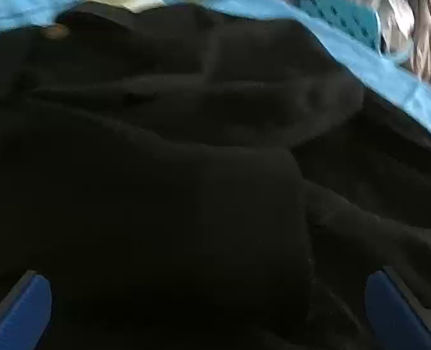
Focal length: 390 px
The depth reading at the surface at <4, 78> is 26.0 cm.
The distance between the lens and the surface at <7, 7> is 38.7 cm.
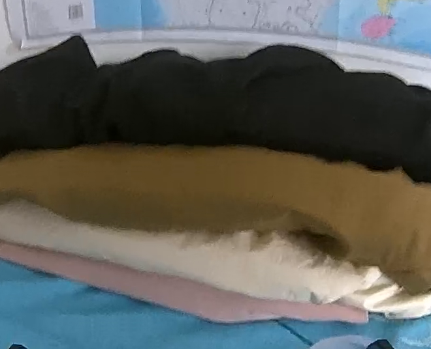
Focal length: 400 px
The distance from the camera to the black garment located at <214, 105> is 24.5 cm.
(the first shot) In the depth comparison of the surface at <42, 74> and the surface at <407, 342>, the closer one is the surface at <407, 342>.
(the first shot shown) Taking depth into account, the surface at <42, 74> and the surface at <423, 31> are 117.1 cm apart.
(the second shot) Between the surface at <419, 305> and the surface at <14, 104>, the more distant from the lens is the surface at <14, 104>.
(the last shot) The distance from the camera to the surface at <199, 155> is 25.2 cm.
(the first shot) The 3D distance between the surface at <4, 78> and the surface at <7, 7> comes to 19.7 cm.
